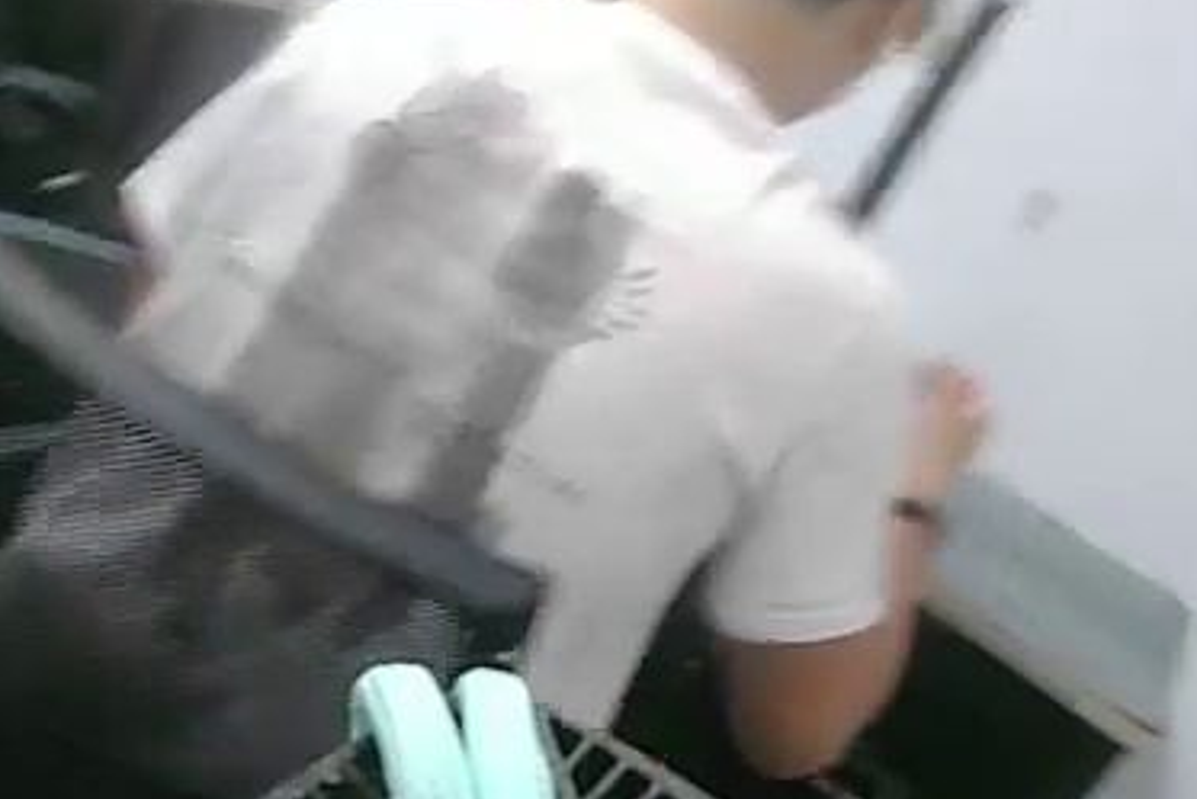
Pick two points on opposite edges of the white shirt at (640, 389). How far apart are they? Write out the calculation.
Actual size ~ 45.3 cm
Opposite edges: (267, 59), (883, 603)
Size in pixels = sqrt((883 - 267)**2 + (603 - 59)**2) = 822 px
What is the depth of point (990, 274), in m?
1.989
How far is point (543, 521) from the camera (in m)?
0.709
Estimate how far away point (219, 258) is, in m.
0.780
